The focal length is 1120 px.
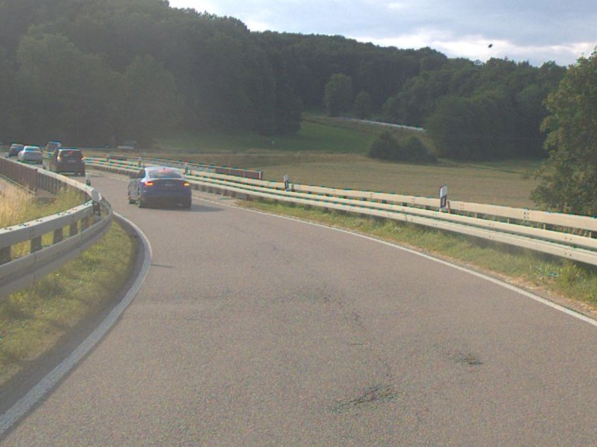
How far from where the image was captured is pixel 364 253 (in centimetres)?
2126

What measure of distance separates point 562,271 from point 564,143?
41613 millimetres

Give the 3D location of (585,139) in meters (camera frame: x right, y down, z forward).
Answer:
(14.89, -4.11, 57.02)

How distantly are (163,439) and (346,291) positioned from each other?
26.3ft

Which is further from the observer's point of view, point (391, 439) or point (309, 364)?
point (309, 364)

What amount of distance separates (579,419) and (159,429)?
8.54 ft

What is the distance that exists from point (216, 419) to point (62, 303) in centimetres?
643

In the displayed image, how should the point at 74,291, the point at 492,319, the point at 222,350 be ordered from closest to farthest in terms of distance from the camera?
1. the point at 222,350
2. the point at 492,319
3. the point at 74,291

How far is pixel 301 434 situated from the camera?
676cm

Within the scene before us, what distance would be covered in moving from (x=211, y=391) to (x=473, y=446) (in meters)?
2.45

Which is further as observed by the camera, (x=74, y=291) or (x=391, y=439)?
(x=74, y=291)

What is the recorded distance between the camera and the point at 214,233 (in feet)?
90.6

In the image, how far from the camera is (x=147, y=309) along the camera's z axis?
13.2 metres

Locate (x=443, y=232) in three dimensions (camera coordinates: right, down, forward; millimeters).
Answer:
(2873, 169, 22107)

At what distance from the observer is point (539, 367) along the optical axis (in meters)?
8.76

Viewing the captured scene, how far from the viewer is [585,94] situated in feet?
175

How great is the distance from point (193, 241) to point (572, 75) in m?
33.3

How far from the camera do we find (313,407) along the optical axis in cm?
753

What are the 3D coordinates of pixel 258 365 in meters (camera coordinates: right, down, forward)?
(-0.33, 1.11, 9.28)

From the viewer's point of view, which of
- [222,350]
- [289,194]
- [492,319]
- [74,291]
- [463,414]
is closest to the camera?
[463,414]

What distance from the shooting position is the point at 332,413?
290 inches

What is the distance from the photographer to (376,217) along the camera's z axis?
2834 cm
